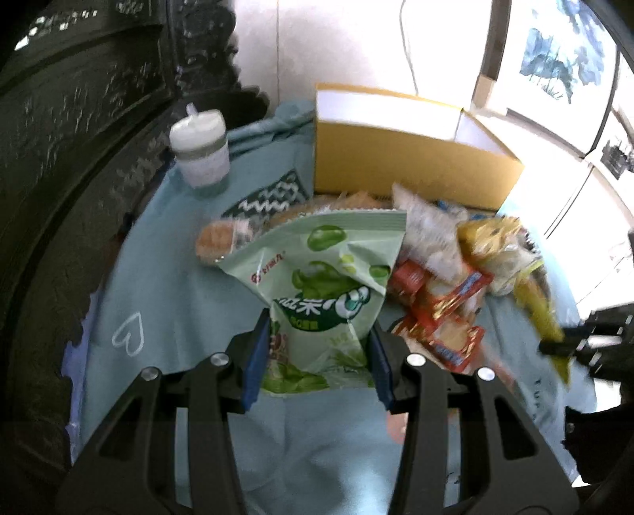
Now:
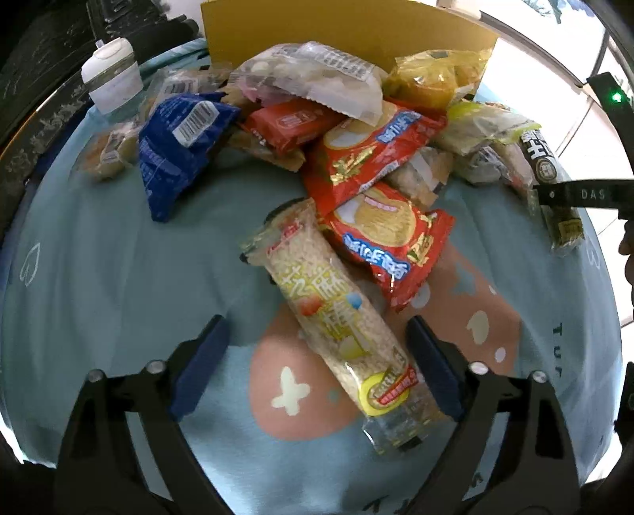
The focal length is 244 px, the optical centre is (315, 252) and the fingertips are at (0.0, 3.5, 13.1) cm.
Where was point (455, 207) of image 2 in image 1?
[484, 314]
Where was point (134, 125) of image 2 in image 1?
[251, 226]
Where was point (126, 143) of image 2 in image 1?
[250, 246]
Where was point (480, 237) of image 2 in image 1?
[496, 332]
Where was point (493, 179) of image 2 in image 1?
[507, 293]
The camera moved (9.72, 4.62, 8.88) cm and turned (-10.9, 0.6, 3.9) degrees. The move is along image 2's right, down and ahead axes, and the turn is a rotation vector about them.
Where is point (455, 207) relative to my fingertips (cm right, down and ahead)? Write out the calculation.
Match in image 1: (484, 314)
Lens distortion: too large to triangulate
Depth by eye: about 14.8 cm
Right of the camera: about 9.8 cm
Down from the camera: about -3.2 cm
From the fingertips = (right, down, depth) - fingertips = (9.8, -3.2, 14.8) - (0.0, 3.5, 13.1) = (9.8, -6.7, 1.7) cm
Between the fingers? no
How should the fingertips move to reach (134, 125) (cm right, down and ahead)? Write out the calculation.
Match in image 1: (251, 226)
Lens distortion: too large to triangulate
Depth by eye: about 15.5 cm
Right of the camera: about -16.7 cm
Down from the camera: about -11.8 cm
From the fingertips = (right, down, depth) - fingertips = (-16.7, -11.8, 15.5) - (0.0, 3.5, 13.1) = (-16.7, -15.3, 2.4) cm
Between the fingers? no
